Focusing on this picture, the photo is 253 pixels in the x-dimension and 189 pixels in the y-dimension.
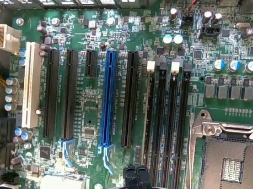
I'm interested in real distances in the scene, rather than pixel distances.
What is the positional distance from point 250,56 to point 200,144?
8.7 centimetres

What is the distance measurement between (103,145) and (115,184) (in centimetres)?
4.3

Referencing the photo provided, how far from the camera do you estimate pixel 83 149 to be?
21.5 cm

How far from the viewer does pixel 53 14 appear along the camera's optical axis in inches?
8.88

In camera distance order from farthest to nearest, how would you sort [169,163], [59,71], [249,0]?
[59,71] > [169,163] > [249,0]

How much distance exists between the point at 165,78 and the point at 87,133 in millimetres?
93

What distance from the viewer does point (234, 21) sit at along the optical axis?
196 millimetres

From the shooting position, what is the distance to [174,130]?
0.651 feet

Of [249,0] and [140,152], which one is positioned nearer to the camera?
[249,0]

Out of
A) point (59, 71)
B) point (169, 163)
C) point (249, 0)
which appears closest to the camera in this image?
point (249, 0)

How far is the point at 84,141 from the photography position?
0.708ft

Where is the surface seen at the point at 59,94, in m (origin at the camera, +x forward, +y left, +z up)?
(0.221, 0.069, 0.000)

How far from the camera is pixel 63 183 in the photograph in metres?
0.211

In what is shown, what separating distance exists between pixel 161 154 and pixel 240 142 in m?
0.068

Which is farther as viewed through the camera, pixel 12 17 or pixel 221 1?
pixel 12 17

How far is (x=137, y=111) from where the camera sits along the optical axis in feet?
0.680

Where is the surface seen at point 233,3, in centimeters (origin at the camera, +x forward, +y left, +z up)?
(19.1, -9.0, 7.7)

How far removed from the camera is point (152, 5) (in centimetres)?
20.9

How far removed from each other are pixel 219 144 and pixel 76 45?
164 millimetres

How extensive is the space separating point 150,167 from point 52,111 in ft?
0.366

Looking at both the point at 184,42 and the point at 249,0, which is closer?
the point at 249,0

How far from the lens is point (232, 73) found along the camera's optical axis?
7.65 inches

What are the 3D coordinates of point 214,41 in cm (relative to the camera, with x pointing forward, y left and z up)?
(19.8, -7.7, 4.7)
